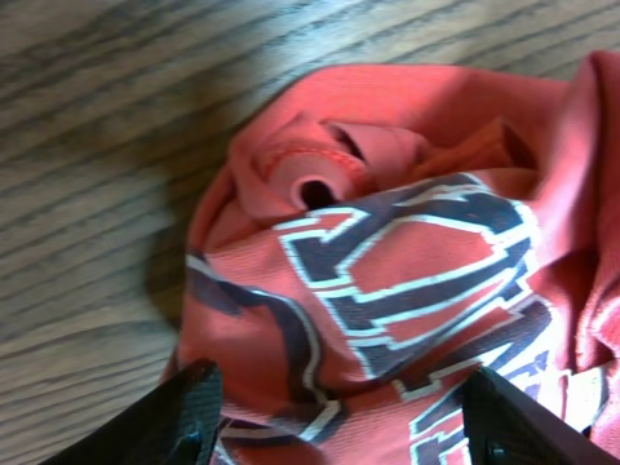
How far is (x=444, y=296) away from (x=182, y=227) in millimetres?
85

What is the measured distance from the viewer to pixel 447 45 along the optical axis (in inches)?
5.01

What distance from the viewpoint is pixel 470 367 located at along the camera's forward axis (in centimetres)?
8.8

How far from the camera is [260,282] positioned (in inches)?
3.63

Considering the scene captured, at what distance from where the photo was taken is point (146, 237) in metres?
0.134

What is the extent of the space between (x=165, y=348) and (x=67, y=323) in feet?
0.103

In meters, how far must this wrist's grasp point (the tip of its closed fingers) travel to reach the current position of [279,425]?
0.017

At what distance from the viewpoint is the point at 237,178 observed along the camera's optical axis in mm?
101

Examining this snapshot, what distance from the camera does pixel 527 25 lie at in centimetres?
12.9

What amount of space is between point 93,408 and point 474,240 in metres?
0.146

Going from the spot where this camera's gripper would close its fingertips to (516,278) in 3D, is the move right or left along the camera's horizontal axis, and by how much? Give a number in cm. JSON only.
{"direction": "right", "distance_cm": 3.8}

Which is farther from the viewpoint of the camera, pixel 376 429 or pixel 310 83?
pixel 310 83

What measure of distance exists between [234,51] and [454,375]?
0.100 m

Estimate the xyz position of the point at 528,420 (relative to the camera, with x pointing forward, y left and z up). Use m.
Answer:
(0.064, -0.035, -0.030)

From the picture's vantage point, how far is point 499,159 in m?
0.103

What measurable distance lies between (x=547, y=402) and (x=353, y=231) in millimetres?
66

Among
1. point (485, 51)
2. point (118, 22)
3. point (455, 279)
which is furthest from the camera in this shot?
point (485, 51)

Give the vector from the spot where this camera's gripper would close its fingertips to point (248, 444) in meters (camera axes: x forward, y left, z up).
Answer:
(0.006, 0.022, -0.017)

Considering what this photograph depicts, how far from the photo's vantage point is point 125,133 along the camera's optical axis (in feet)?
0.394

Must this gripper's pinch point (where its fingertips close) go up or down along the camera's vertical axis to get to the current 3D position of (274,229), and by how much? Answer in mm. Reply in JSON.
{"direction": "up", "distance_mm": 35}

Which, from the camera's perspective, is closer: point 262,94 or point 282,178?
point 282,178

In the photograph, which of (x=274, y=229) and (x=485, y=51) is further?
(x=485, y=51)

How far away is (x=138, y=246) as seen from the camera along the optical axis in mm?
134

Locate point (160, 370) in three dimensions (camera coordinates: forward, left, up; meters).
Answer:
(0.156, 0.053, -0.050)

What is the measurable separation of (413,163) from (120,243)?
9.1cm

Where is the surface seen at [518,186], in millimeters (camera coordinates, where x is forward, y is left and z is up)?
(92, -48, 11)

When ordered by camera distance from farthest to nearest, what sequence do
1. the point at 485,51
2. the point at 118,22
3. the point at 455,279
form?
the point at 485,51
the point at 118,22
the point at 455,279
